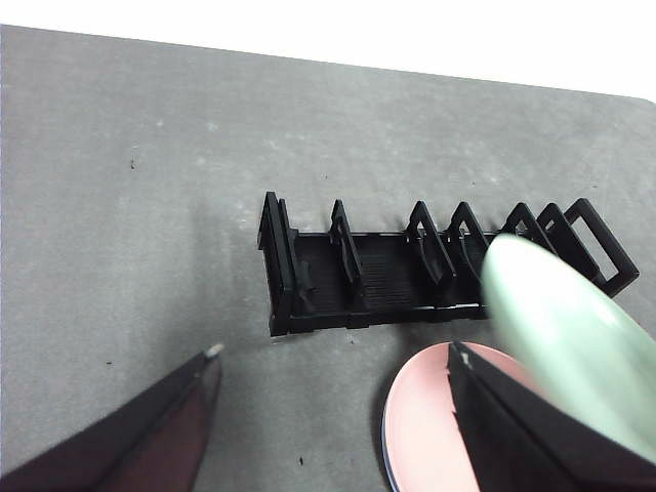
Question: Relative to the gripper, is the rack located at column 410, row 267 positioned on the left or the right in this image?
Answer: Right

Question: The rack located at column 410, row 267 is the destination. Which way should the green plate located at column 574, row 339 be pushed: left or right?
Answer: Left

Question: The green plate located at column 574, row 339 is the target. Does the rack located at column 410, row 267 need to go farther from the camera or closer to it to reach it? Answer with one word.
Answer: Closer

